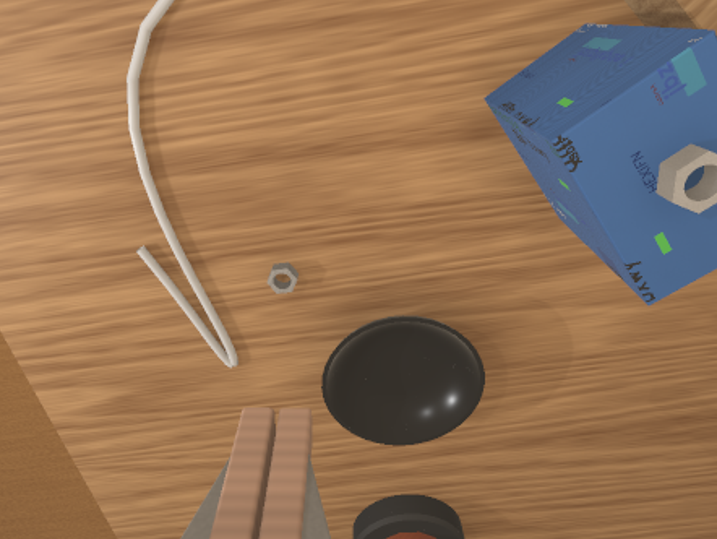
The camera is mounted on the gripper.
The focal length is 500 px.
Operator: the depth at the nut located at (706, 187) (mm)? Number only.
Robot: 177
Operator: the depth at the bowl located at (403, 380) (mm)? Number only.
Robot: 338
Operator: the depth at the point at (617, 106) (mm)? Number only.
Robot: 168
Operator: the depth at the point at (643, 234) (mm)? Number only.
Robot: 190
